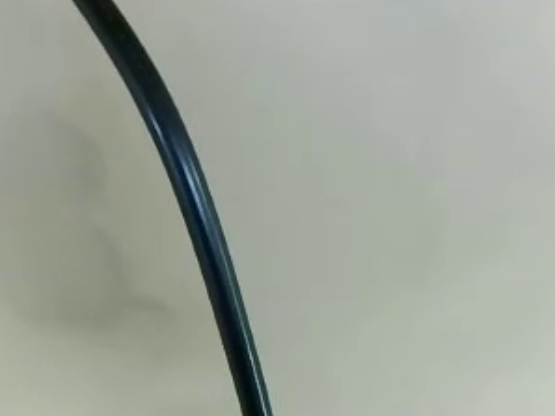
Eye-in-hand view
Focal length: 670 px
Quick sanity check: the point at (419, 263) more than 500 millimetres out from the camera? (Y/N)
N
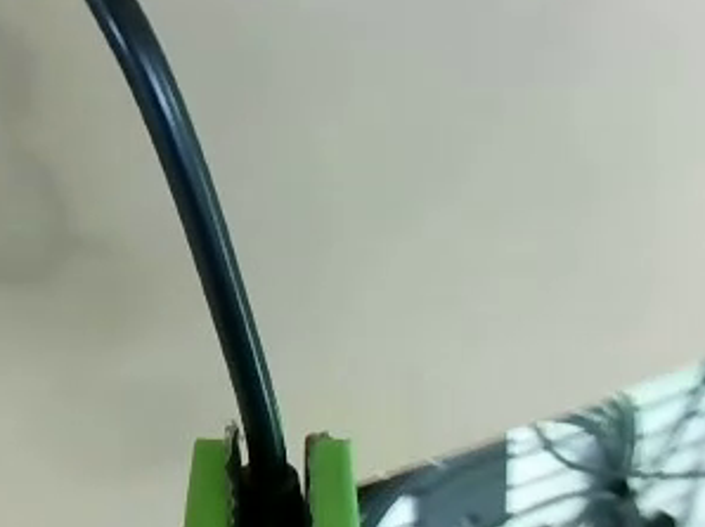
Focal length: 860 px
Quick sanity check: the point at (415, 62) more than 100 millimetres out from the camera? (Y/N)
Y
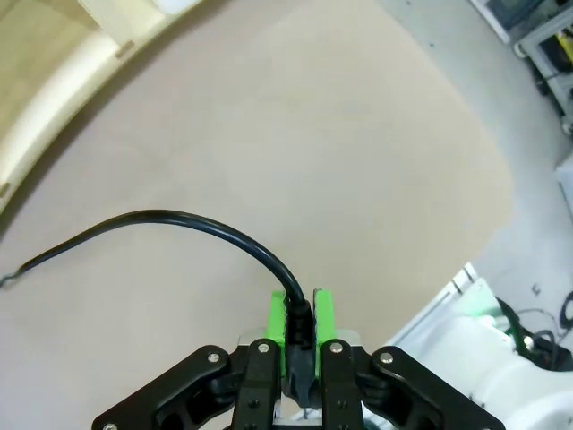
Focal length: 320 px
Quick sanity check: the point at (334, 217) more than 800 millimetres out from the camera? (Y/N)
N
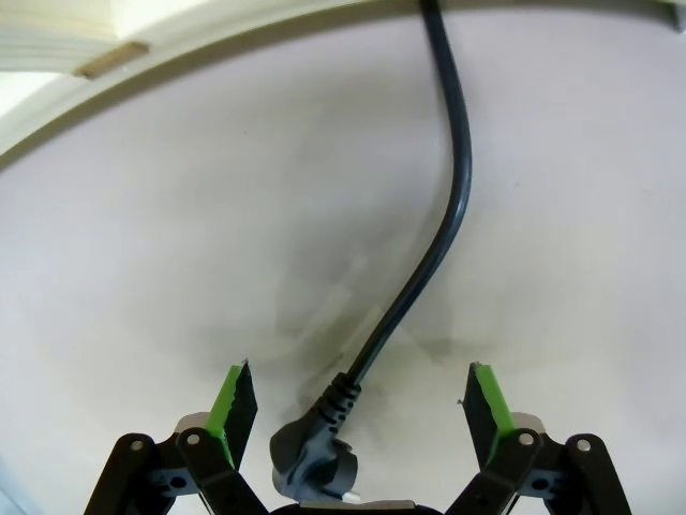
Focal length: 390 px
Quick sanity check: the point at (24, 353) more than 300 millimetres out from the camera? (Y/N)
N
